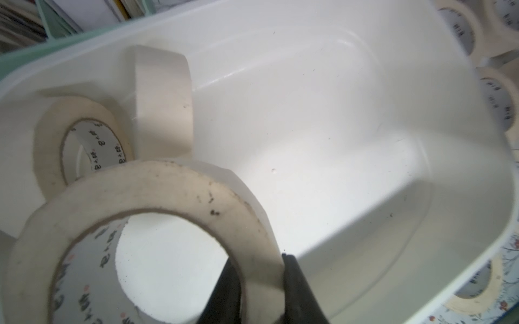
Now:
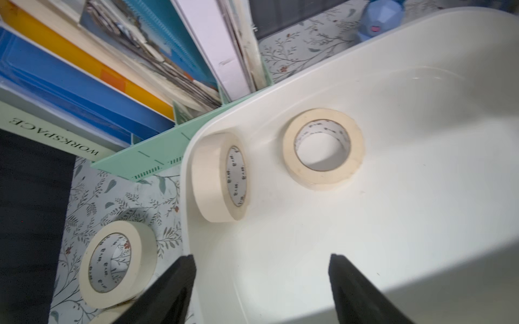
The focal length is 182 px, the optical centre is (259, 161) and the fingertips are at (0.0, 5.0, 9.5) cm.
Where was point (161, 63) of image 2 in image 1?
out of view
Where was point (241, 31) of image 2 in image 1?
out of view
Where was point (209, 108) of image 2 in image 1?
[25, 39]
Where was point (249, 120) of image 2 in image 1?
[112, 74]
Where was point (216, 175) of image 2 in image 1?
[29, 182]
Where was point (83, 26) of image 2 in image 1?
out of view
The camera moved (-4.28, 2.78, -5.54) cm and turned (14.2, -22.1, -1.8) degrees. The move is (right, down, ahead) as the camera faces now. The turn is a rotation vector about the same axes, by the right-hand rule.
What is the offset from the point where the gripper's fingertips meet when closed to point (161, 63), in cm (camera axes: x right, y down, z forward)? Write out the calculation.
In image 1: out of view, so can't triangulate
Depth by eye: about 22.8 cm
Right of the camera: about -12.3 cm
Down from the camera: about -11.6 cm
Offset = (right, down, depth) - fingertips = (-12.3, -11.6, 22.8) - (0.0, 5.0, 9.5) = (-12.3, -16.6, 13.3) cm
Would the fingertips close on that exact spot? no
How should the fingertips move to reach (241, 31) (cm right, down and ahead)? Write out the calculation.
In image 1: out of view, so can't triangulate
Depth by eye: about 23.4 cm
Right of the camera: about -2.3 cm
Down from the camera: about -15.7 cm
Offset = (right, down, depth) - fingertips = (-2.3, -15.7, 23.4) - (0.0, 5.0, 9.5) = (-2.3, -20.7, 13.9) cm
Would the fingertips close on that exact spot? no
